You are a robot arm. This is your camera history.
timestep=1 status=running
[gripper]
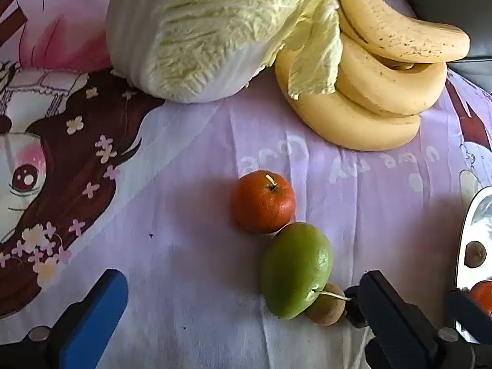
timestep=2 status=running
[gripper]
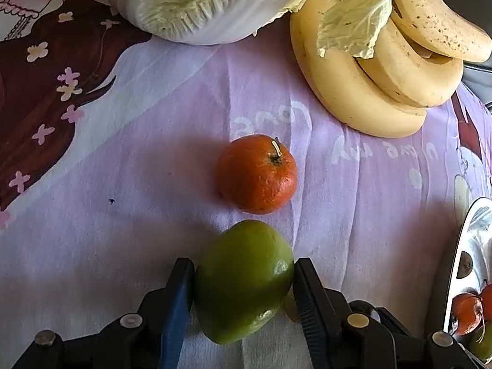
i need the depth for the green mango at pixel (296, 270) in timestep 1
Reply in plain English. The green mango at pixel (296, 270) in timestep 1 appears at a camera distance of 14.4 cm.
